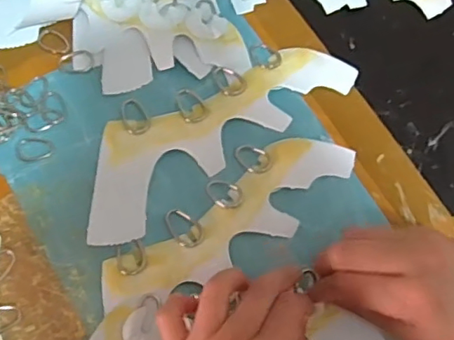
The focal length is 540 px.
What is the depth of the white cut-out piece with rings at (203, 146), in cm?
41.1
